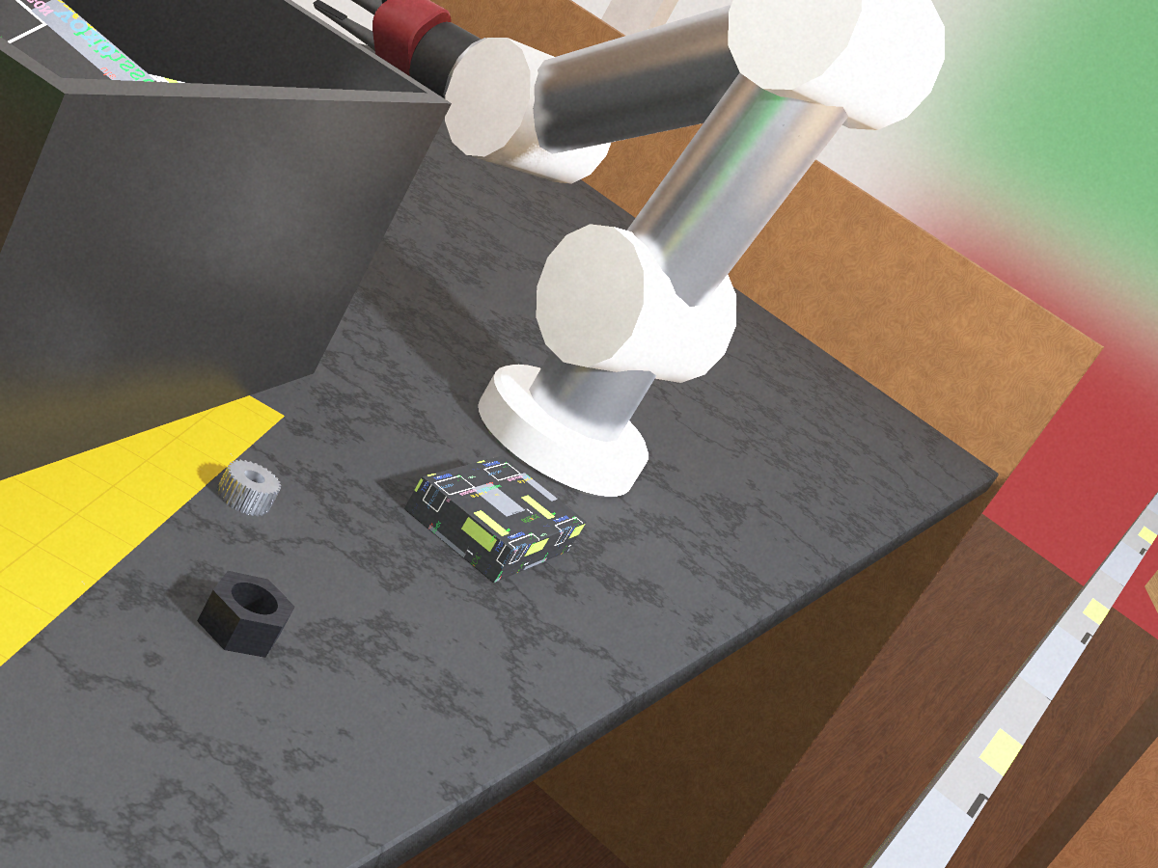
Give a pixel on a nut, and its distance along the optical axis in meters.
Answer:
(245, 613), 0.698 meters

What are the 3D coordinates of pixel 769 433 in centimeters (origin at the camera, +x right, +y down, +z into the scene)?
(19.8, -0.1, 148.0)

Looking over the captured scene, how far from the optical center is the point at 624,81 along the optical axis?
3.686 feet

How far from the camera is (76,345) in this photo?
71.1 cm

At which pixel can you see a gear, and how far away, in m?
[248, 487], 0.811 m

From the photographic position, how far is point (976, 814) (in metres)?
0.573

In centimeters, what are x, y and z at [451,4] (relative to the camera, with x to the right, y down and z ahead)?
(-19.3, -64.9, 215.4)

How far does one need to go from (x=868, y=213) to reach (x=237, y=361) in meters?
1.188

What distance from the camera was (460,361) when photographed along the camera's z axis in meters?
1.202

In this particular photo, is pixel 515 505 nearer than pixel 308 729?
No

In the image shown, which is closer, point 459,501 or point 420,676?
point 420,676

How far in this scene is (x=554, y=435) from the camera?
107.0 cm

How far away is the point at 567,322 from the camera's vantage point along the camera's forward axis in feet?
3.499

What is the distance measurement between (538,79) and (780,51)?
12.42 inches

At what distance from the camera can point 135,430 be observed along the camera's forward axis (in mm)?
827

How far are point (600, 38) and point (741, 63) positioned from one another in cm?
111.5

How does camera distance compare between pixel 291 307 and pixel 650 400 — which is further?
pixel 650 400

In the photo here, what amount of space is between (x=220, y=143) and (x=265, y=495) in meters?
0.208

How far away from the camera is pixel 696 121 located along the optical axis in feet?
3.641
